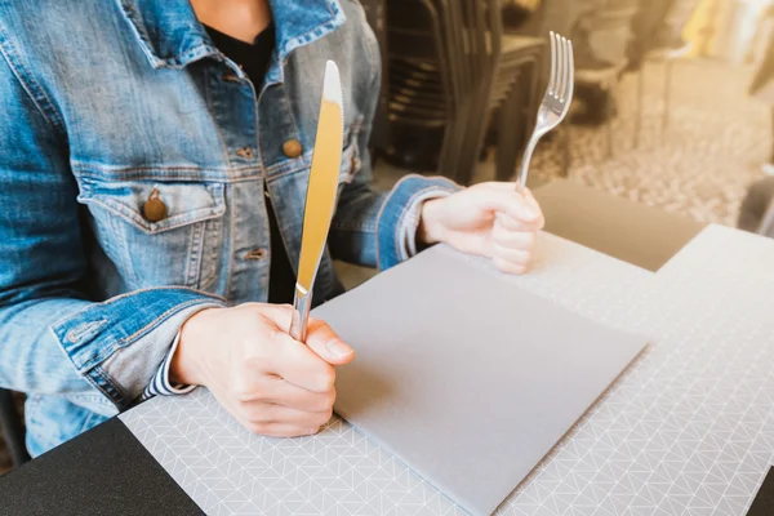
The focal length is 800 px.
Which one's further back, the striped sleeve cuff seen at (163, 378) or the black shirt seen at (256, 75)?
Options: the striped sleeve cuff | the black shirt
the black shirt
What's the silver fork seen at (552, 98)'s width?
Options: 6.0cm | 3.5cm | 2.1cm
2.1cm
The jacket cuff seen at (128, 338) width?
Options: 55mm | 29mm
55mm
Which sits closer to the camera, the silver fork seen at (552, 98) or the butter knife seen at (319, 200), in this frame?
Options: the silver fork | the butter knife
the butter knife
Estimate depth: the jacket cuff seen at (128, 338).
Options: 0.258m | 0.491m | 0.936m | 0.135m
0.491m
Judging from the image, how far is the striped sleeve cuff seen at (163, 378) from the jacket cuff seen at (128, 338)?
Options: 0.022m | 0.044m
0.044m
